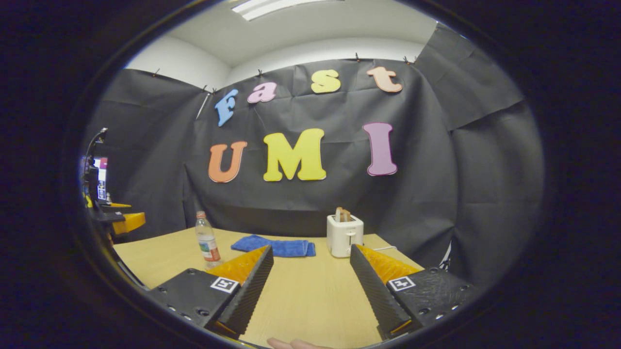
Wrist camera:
[request] Let me know the depth of the bottle at x=208, y=246. Tell me briefly.
[reply] The camera is separated from the bottle at x=208, y=246 by 0.409 m.
[request] Determine whether the toaster at x=344, y=235 is positioned farther from the camera than pixel x=363, y=194.
[reply] No.
[request] Is pixel x=225, y=121 farther from the camera than pixel x=351, y=209?
[reply] Yes.
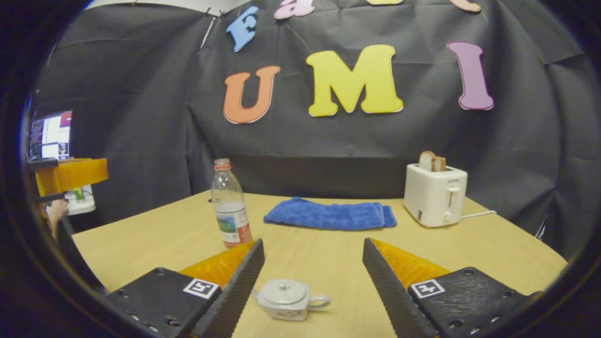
[request] Let me know the depth of the lidded teapot at x=289, y=300. Tell me briefly.
[reply] The camera is separated from the lidded teapot at x=289, y=300 by 0.191 m.
[request] Determine whether pixel x=277, y=65 is positioned farther from the camera than pixel x=260, y=232.
[reply] Yes.
[request] Is pixel x=296, y=135 farther from the camera than pixel x=207, y=96?
[reply] No.
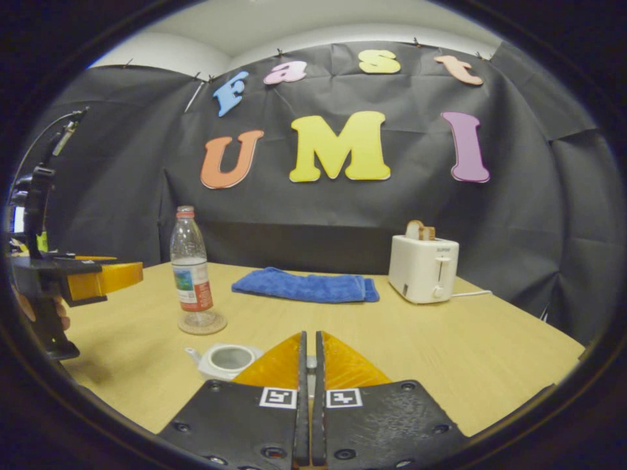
[request] Let me know the depth of pixel x=449, y=239. Tell me briefly.
[reply] The camera is separated from pixel x=449, y=239 by 0.642 m.
[request] Determine whether pixel x=224, y=394 is positioned farther from the camera than pixel x=266, y=121.
[reply] No.
[request] Is pixel x=315, y=235 farther from the camera than pixel x=260, y=399?
[reply] Yes.
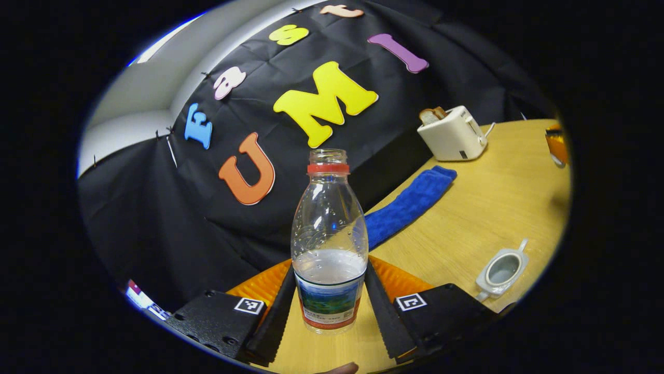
[request] Let me know the depth of pixel x=451, y=132. Tell me briefly.
[reply] The camera is separated from pixel x=451, y=132 by 0.344 m.
[request] Determine whether pixel x=232, y=241 is positioned farther from the camera than pixel x=430, y=84.
[reply] Yes.
[request] Is pixel x=266, y=156 farther from the camera than pixel x=420, y=294?
[reply] Yes.
